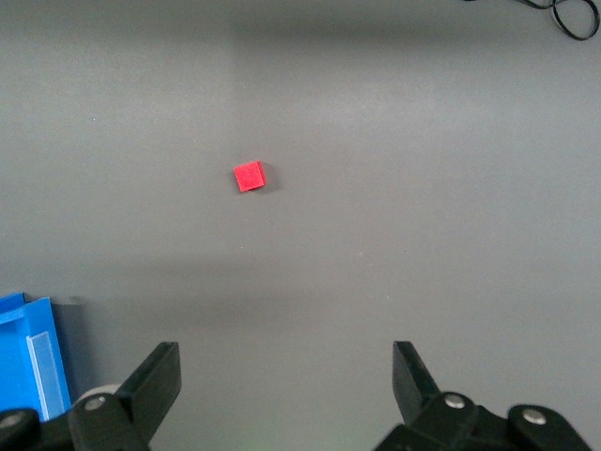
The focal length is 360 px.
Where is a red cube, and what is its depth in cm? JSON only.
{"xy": [249, 174], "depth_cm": 54.5}
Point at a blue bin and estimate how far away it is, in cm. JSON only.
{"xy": [32, 371], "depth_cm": 57.1}
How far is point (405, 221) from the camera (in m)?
0.570
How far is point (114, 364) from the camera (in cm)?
61.4
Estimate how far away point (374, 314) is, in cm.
59.7
